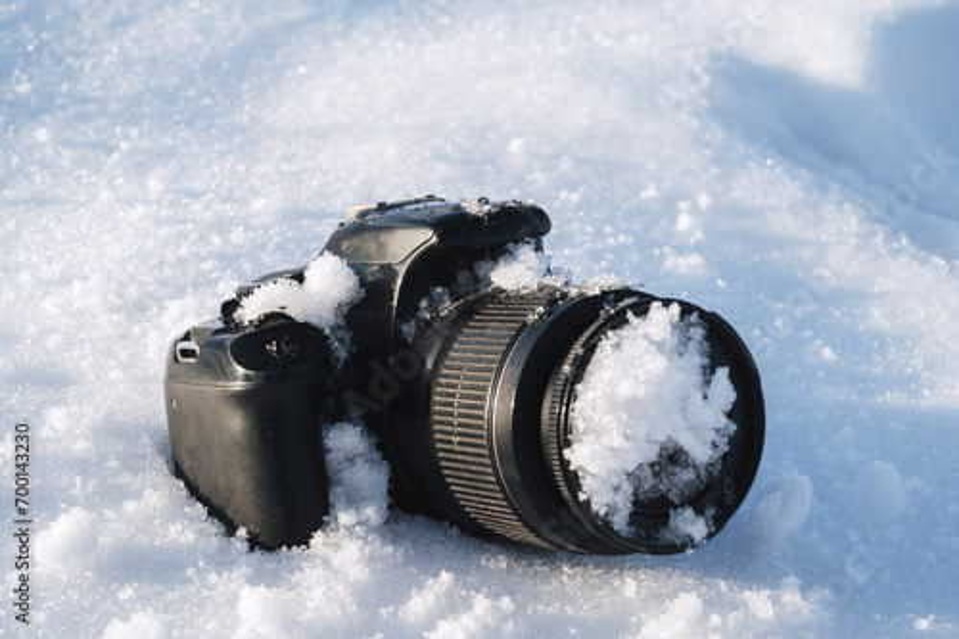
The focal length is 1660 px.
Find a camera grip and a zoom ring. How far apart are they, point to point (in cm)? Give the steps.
Camera grip: at (252, 432), depth ≈ 50.9 cm
Zoom ring: at (474, 415), depth ≈ 49.4 cm
Gap across the image ≈ 6.9 cm
Depth gap = 50.9 − 49.4 = 1.5 cm
Straight-line distance = √(gap across the image² + depth gap²) = √(6.9² + 1.5²) = 7.1 cm
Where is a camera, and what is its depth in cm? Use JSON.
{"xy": [468, 392], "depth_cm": 49.8}
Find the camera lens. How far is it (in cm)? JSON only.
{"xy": [584, 423], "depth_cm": 47.0}
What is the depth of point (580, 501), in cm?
46.8
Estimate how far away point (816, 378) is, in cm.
64.7
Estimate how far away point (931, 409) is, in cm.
62.8
